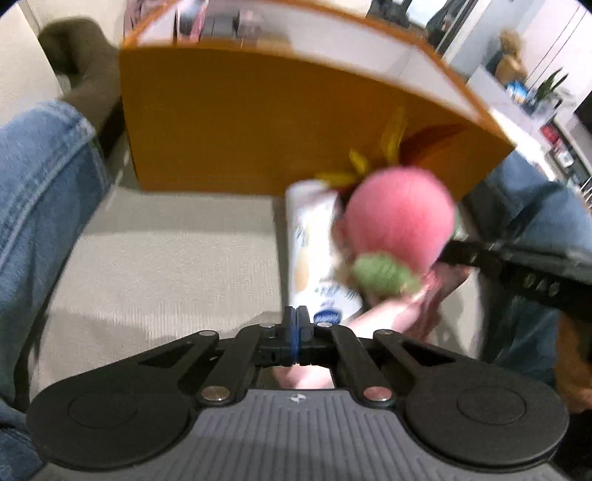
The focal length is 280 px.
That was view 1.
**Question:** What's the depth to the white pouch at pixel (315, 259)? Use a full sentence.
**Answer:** The white pouch at pixel (315, 259) sits 18 centimeters from the camera.

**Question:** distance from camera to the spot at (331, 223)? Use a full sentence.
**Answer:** Looking through the camera, the spot at (331, 223) is about 18 centimeters away.

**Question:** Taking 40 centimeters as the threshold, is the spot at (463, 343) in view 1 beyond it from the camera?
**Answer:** no

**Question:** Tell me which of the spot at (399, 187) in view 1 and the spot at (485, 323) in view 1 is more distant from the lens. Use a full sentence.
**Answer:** Of the two, the spot at (399, 187) in view 1 and the spot at (485, 323) in view 1, the farther is the spot at (485, 323) in view 1.

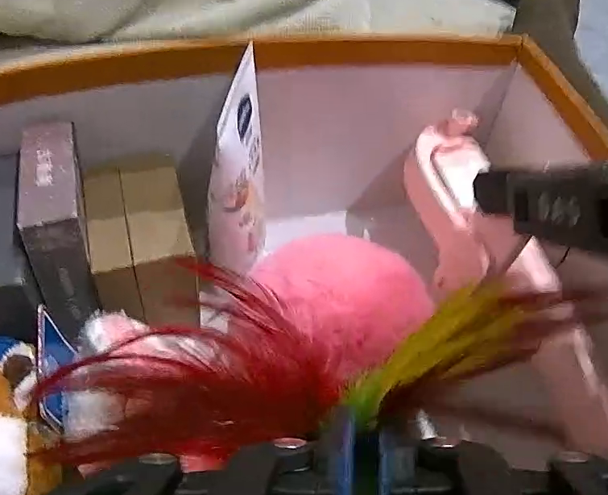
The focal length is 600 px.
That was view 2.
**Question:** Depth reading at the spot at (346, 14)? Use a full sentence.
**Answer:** The depth of the spot at (346, 14) is 43 centimeters.

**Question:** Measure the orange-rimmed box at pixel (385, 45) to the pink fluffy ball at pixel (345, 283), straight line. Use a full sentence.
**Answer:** The orange-rimmed box at pixel (385, 45) and the pink fluffy ball at pixel (345, 283) sit about 11 centimeters from each other.

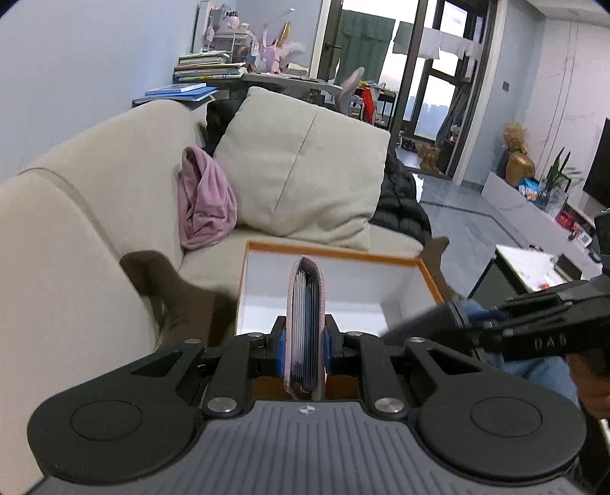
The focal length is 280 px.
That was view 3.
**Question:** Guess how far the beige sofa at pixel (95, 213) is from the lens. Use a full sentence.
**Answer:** The beige sofa at pixel (95, 213) sits 33 centimeters from the camera.

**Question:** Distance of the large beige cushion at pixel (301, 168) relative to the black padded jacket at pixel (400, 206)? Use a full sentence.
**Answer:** The vector from the black padded jacket at pixel (400, 206) to the large beige cushion at pixel (301, 168) has a length of 32 centimeters.

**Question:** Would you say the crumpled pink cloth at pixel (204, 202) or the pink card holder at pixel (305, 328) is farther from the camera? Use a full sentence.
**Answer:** From the camera's viewpoint, the farther of the crumpled pink cloth at pixel (204, 202) and the pink card holder at pixel (305, 328) is the crumpled pink cloth.

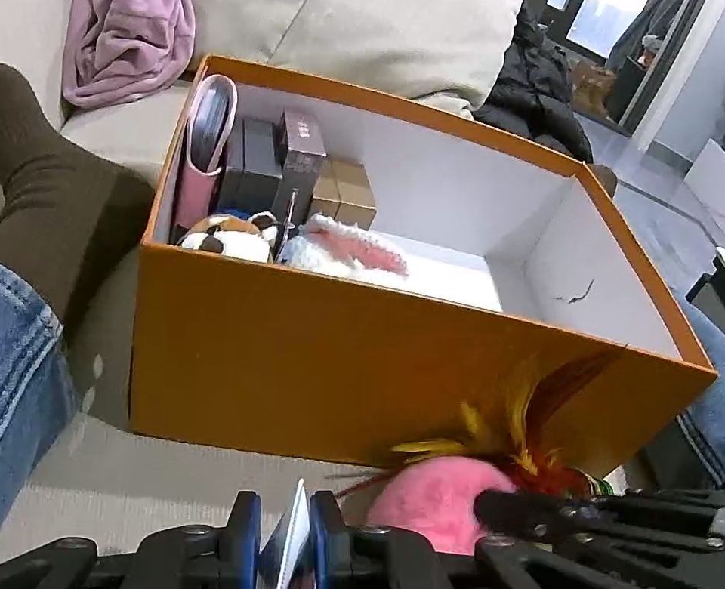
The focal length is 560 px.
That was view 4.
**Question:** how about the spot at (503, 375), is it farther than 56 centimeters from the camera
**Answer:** no

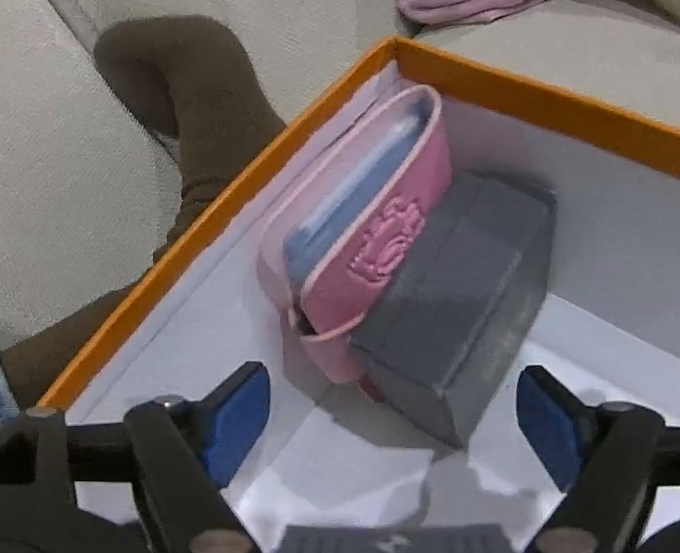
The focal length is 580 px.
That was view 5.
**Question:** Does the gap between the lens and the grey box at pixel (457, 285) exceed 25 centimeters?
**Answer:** no

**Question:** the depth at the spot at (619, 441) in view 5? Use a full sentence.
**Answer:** The distance from the camera to the spot at (619, 441) in view 5 is 8 centimeters.

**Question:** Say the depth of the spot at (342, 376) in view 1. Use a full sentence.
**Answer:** By my estimate, the spot at (342, 376) in view 1 is 8 centimeters from the camera.

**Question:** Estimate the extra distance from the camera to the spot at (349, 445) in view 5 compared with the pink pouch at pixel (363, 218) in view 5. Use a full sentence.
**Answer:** The front-to-back separation from the pink pouch at pixel (363, 218) in view 5 back to the spot at (349, 445) in view 5 is 6 centimeters.

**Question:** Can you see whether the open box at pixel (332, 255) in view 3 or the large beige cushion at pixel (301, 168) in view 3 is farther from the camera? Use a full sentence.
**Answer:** Between the open box at pixel (332, 255) in view 3 and the large beige cushion at pixel (301, 168) in view 3, the one lying at greater depth is the large beige cushion.

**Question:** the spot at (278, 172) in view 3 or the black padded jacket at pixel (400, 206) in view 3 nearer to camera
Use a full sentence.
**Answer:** Of the black padded jacket at pixel (400, 206) in view 3 and the spot at (278, 172) in view 3, the one nearer the lens is the spot at (278, 172) in view 3.

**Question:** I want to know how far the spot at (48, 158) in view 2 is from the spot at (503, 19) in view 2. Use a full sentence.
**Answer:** The distance separating the spot at (48, 158) in view 2 and the spot at (503, 19) in view 2 is roughly 44 centimeters.

